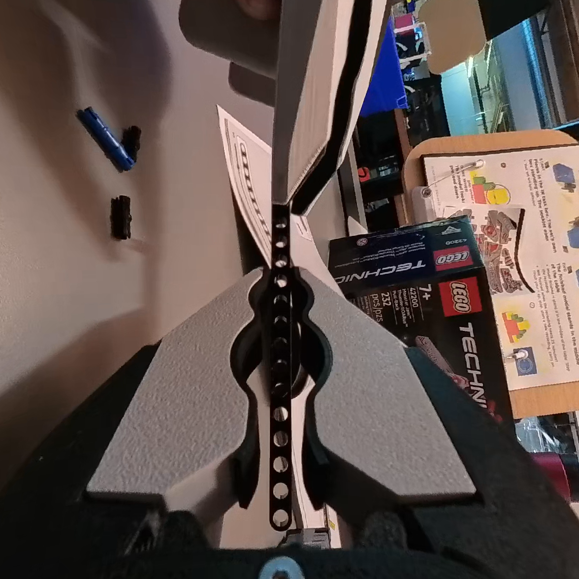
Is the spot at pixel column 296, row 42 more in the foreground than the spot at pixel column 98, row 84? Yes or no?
yes
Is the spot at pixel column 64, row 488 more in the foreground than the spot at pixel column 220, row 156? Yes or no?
yes
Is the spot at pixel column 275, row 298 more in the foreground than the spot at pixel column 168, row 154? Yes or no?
yes
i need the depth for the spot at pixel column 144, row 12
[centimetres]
19.3 centimeters, roughly.
